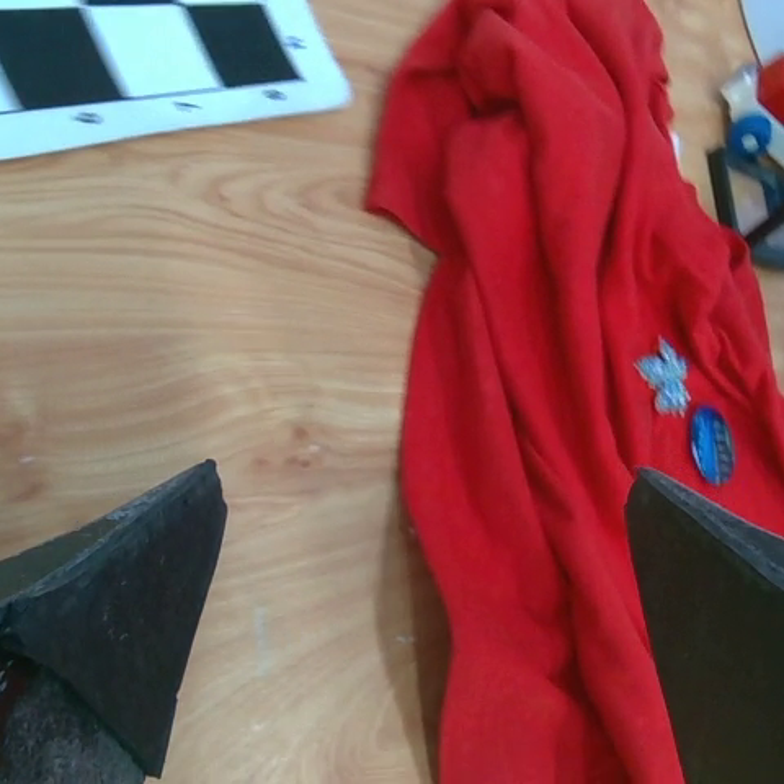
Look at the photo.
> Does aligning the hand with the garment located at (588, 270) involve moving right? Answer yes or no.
Yes
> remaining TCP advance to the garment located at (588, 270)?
6.1 in forward.
